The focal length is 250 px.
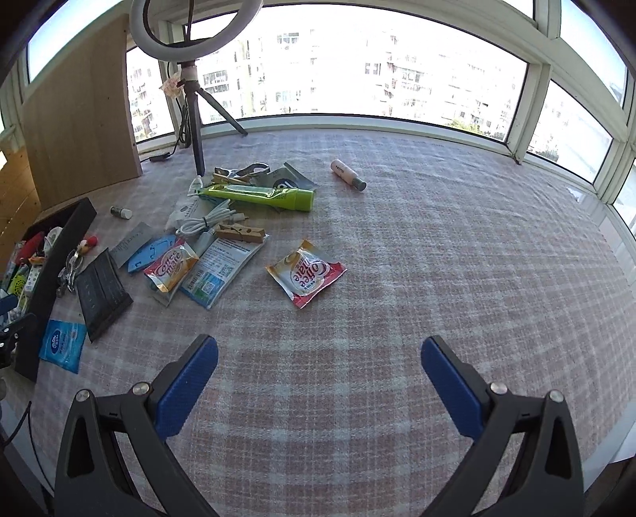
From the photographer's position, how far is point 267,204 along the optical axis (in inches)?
11.24

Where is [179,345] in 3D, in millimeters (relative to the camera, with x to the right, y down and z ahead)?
(-129, 75, 192)

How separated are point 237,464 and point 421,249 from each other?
27.9 cm

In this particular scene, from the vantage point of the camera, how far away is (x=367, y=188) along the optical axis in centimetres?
33.5

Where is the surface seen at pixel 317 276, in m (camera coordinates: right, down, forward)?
(-0.002, 0.012, 0.238)

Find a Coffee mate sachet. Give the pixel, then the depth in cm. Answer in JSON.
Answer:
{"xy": [305, 272], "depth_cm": 24.0}

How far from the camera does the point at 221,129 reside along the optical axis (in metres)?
0.469

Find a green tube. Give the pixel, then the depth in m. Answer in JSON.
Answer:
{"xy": [262, 197], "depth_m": 0.284}

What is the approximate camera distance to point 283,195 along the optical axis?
28.2 centimetres

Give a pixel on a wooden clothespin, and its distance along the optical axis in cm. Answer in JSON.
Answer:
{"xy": [240, 233], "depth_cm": 25.4}

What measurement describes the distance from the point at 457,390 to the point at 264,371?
153 millimetres

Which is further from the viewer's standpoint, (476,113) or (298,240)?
(476,113)

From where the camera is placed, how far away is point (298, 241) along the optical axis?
0.885 ft

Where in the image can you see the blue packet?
[63,345]

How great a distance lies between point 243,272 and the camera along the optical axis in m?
0.244

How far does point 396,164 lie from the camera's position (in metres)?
0.384

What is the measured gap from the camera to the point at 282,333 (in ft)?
0.674

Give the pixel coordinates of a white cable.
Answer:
(207,225)

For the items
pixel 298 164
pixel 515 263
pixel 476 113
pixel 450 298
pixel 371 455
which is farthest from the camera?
pixel 476 113

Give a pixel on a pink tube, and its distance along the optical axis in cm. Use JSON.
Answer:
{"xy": [347, 175], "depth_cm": 33.3}

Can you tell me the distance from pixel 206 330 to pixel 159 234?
0.174 metres

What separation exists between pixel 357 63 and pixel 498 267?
0.480 metres

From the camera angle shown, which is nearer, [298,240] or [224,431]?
[224,431]
